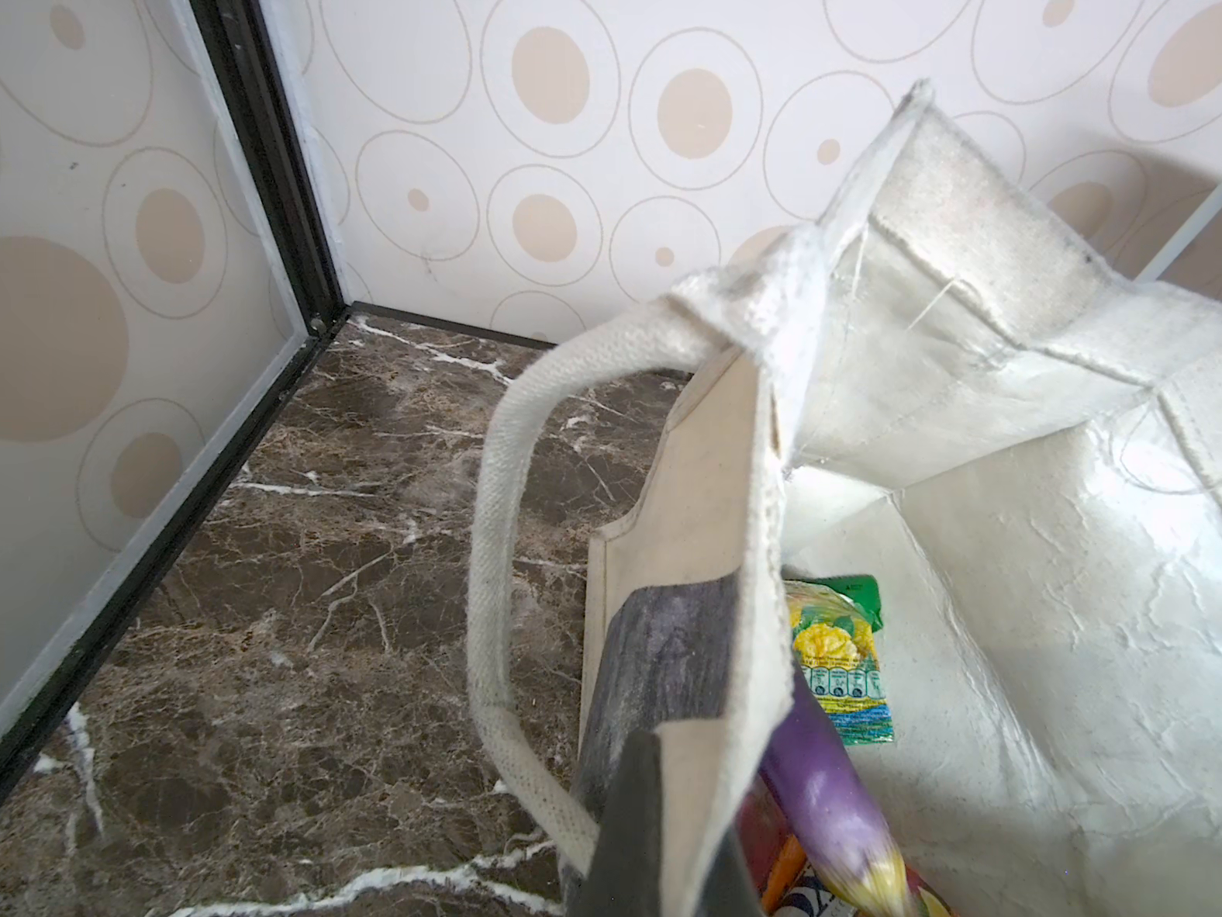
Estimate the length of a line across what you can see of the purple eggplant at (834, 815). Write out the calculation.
True size ≈ 3.1 cm
Opposite edges: (796, 836), (870, 796)
Size in pixels = √((870 − 796)² + (836 − 796)²) = 84 px
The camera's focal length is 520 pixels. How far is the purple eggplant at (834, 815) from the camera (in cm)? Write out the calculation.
Depth = focal length × true size / size in pixels = 520 × 3.1 / 84 = 19.2 cm
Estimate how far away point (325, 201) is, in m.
0.47
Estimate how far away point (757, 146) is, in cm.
42.1
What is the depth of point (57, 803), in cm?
25.3
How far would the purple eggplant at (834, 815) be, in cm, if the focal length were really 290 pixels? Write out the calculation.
Depth = focal length × true size / size in pixels = 290 × 3.1 / 84 = 10.7 cm
